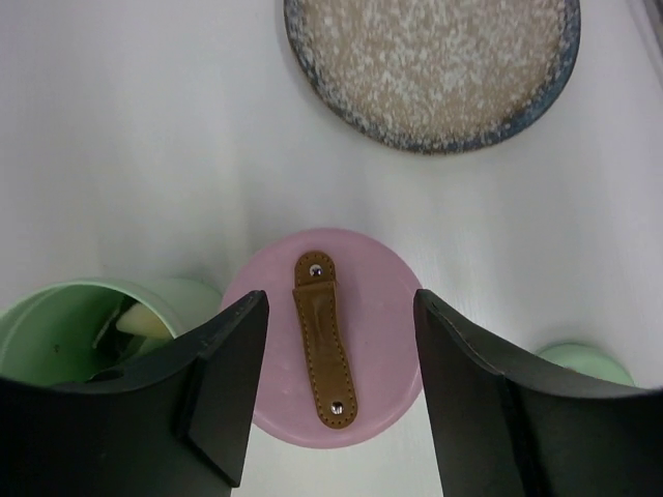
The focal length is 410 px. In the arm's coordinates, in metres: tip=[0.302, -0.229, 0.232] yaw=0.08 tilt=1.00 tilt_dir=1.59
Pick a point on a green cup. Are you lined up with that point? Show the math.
Green cup: pixel (49, 331)
Where the gripper would land, going straight down: (333, 301)
Offset right in the image ≈ -0.168 m
Offset up in the image ≈ -0.019 m
Image right, in the arm's axes = (cos(yaw), sin(yaw)) = (cos(0.08), sin(0.08)) = (0.997, 0.080)
Image up, in the arm's axes = (-sin(yaw), cos(yaw)) = (-0.080, 0.997)
Move = offset right × image right + offset up × image up = -0.168 × (0.997, 0.080) + (-0.019) × (-0.080, 0.997) = (-0.166, -0.032) m
New position = tip + move = (0.302, -0.229) + (-0.166, -0.032) = (0.136, -0.261) m
Distance to move = √((-0.166)² + (-0.032)²) = 0.169 m
Lined up (within 0.02 m)? 0.169 ≥ 0.02, so no
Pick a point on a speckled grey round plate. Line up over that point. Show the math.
Speckled grey round plate: pixel (523, 116)
Where the gripper would land, going straight down: (333, 301)
Offset right in the image ≈ 0.184 m
Offset up in the image ≈ 0.165 m
Image right, in the arm's axes = (cos(yaw), sin(yaw)) = (cos(0.08), sin(0.08)) = (0.997, 0.080)
Image up, in the arm's axes = (-sin(yaw), cos(yaw)) = (-0.080, 0.997)
Move = offset right × image right + offset up × image up = 0.184 × (0.997, 0.080) + 0.165 × (-0.080, 0.997) = (0.170, 0.179) m
New position = tip + move = (0.302, -0.229) + (0.170, 0.179) = (0.472, -0.050) m
Distance to move = √(0.170² + 0.179²) = 0.247 m
Lined up to begin with (within 0.02 m)? 0.247 ≥ 0.02, so no
